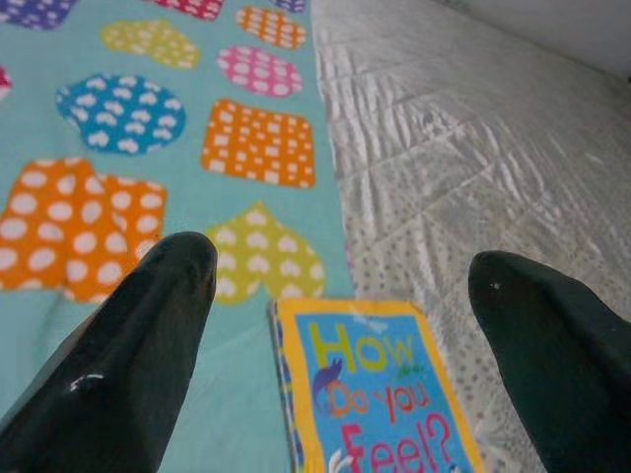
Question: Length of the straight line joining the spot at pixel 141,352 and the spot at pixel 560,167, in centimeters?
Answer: about 89.4 centimeters

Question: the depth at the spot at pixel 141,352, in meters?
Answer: about 0.061 meters

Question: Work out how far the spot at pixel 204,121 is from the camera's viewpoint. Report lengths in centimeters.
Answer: about 48.1 centimeters

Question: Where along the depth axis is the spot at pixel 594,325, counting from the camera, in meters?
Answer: about 0.064 meters

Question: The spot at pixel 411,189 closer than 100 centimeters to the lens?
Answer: yep

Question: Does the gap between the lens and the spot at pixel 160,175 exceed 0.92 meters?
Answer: nope

